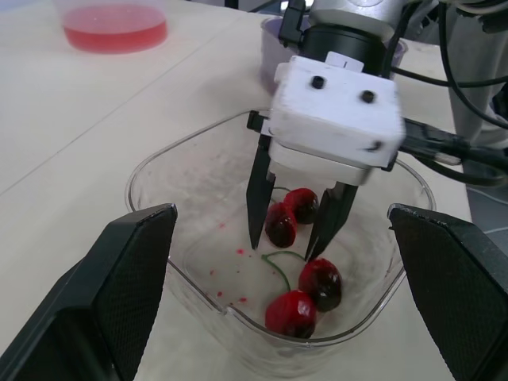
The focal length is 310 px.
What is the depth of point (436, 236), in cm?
7.6
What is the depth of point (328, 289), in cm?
19.1
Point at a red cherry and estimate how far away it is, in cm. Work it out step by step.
Location: (290, 317)
Edge pixels: (268, 308), (315, 317)
Span in the image = √((315 - 268)² + (317 - 308)²) = 48 px
Real span ≈ 2.9 cm
Depth = focal length × real span / span in the image = 310 × 2.9 / 48 = 18.7 cm
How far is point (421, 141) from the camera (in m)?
0.136
